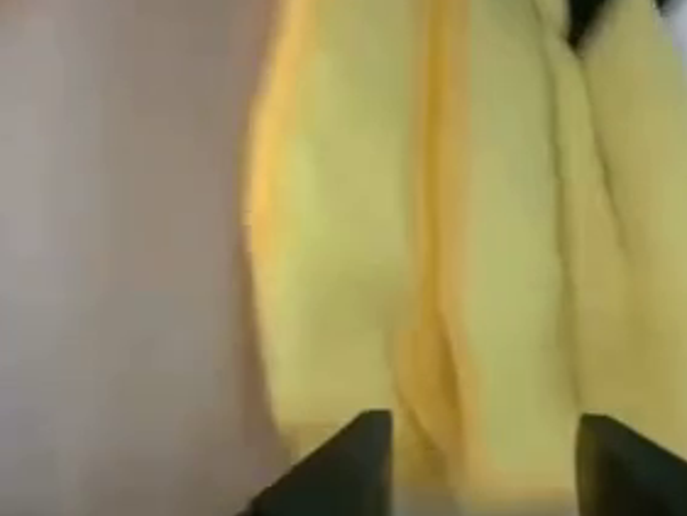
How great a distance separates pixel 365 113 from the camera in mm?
150

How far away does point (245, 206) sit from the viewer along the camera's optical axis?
132 mm

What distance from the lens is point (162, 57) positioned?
0.13 m

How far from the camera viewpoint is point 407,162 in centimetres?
15.5

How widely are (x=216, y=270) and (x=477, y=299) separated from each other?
5.6 cm

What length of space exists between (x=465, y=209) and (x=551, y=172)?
0.03 metres

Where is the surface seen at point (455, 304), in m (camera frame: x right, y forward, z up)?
(0.022, 0.152, -0.009)

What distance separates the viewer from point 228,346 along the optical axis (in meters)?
0.12

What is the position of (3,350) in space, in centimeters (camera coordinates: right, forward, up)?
(-4.2, 10.3, -1.2)

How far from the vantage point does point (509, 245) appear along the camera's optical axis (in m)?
0.17

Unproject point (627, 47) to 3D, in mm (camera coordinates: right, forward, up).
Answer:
(70, 193, 52)

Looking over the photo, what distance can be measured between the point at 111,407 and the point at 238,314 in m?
0.03

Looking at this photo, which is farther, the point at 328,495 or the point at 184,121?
the point at 184,121

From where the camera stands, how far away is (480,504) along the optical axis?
0.15m

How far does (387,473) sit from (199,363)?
41 millimetres

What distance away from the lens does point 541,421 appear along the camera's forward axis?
162 mm

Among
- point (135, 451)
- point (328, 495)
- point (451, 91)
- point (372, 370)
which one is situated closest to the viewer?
point (328, 495)

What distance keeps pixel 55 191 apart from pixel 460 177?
0.263 feet

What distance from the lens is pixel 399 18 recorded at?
16.1 centimetres

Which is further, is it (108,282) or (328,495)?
(108,282)

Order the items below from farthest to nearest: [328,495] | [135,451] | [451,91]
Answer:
[451,91] > [135,451] > [328,495]

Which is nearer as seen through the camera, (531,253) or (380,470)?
(380,470)

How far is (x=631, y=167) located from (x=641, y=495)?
0.13 metres
